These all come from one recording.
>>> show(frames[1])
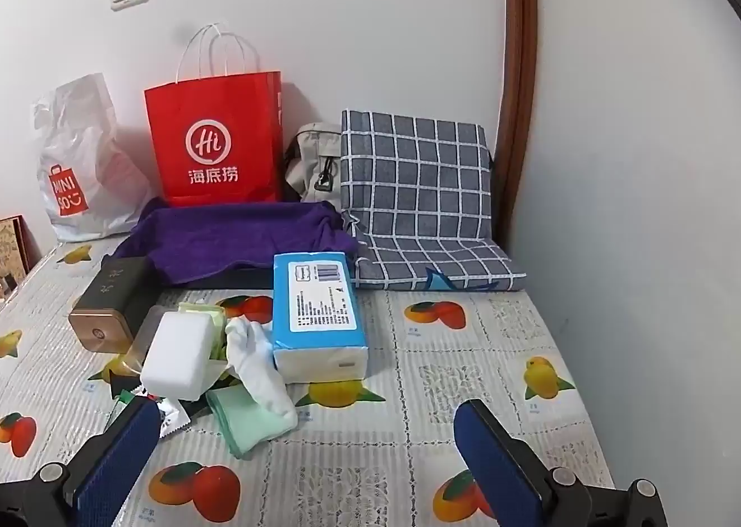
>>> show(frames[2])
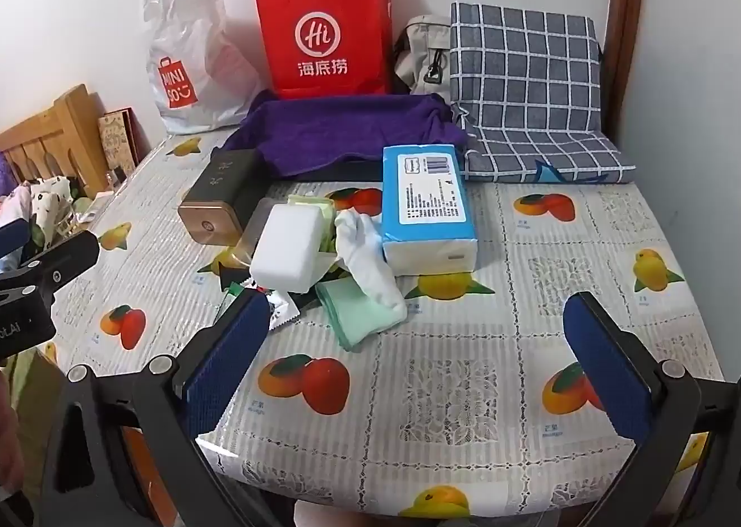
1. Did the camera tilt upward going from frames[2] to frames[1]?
yes
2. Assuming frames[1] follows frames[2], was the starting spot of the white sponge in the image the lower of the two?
no
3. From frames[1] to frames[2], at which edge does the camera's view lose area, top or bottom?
top
